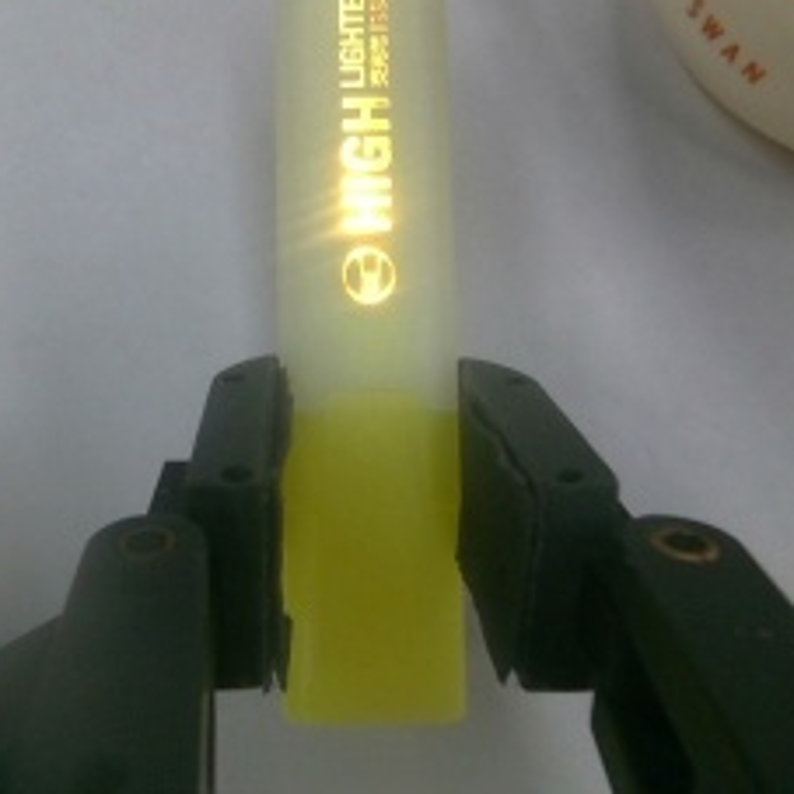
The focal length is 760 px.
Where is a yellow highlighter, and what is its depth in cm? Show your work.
Position in the image: (365, 250)
Edge pixels: (281, 341), (452, 336)
Apparent span = sqrt((452 - 281)**2 + (341 - 336)**2) = 171 px
True span ~ 1.9 cm
Depth = focal length * true span / apparent span = 760 * 1.9 / 171 = 8.4 cm
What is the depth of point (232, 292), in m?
0.143
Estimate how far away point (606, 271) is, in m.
0.137
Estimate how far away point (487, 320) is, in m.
0.137
